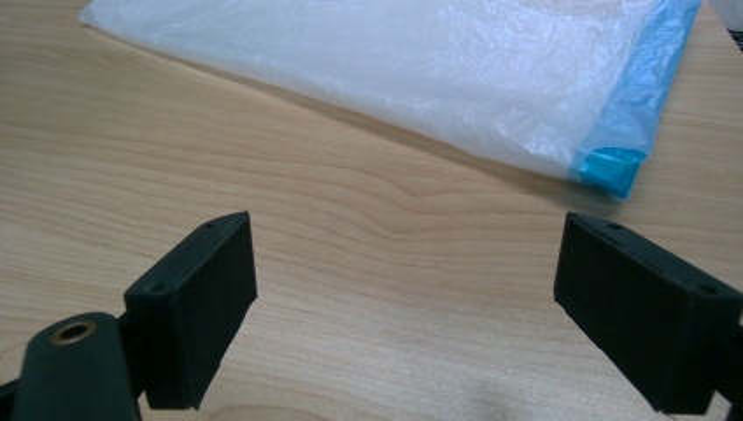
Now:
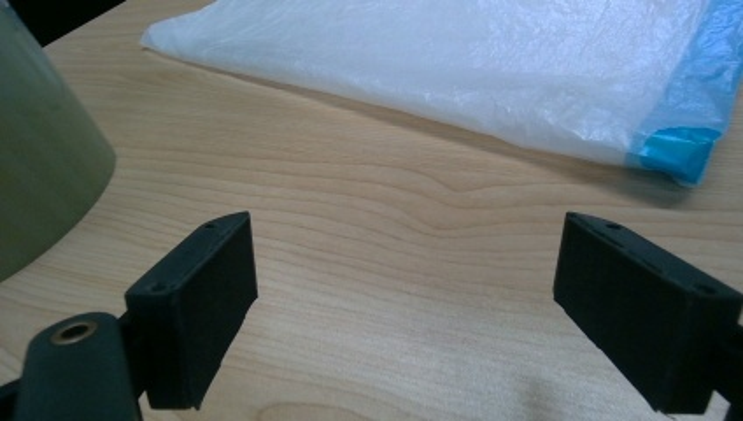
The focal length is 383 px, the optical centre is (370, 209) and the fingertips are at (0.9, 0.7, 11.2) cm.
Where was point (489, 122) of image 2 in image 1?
[447, 130]
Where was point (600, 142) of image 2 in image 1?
[546, 157]
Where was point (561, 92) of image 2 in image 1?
[513, 106]
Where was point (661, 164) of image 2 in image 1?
[597, 179]
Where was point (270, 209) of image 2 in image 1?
[226, 206]
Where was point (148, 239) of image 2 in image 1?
[88, 234]
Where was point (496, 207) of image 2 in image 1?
[451, 213]
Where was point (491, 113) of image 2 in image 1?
[449, 122]
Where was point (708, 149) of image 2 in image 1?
[636, 169]
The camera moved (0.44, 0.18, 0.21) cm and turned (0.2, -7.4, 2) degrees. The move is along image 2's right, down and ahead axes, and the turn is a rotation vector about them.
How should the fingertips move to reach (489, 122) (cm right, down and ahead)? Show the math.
In image 1: (447, 130)
Lens distortion: small
Corrected for the turn = (447, 130) rotated by (-0.2, 7.4, -2) degrees = (497, 125)
Shift in x = 497 - 489 = 8 px, too small to triangulate
Estimated depth: about 20.1 cm
Right of the camera = (x - centre x) * depth / focal length = (489 - 370) * 20.1 / 383 = 6.2 cm
Down from the camera = (y - centre y) * depth / focal length = (122 - 209) * 20.1 / 383 = -4.6 cm
From the fingertips = (right, down, depth) - fingertips = (6.2, -4.6, 20.1) - (0.9, 0.7, 11.2) = (5.3, -5.3, 8.9) cm
If I closed now, would that point be between the fingertips? no
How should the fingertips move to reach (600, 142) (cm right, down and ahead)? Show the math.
In image 1: (546, 157)
Lens distortion: small
Corrected for the turn = (546, 157) rotated by (-0.2, 7.4, -2) degrees = (608, 147)
Shift in x = 608 - 600 = 8 px, too small to triangulate
Estimated depth: about 16.8 cm
Right of the camera = (x - centre x) * depth / focal length = (600 - 370) * 16.8 / 383 = 10.1 cm
Down from the camera = (y - centre y) * depth / focal length = (142 - 209) * 16.8 / 383 = -2.9 cm
From the fingertips = (right, down, depth) - fingertips = (10.1, -2.9, 16.8) - (0.9, 0.7, 11.2) = (9.2, -3.6, 5.6) cm
If I closed now, would that point be between the fingertips? no
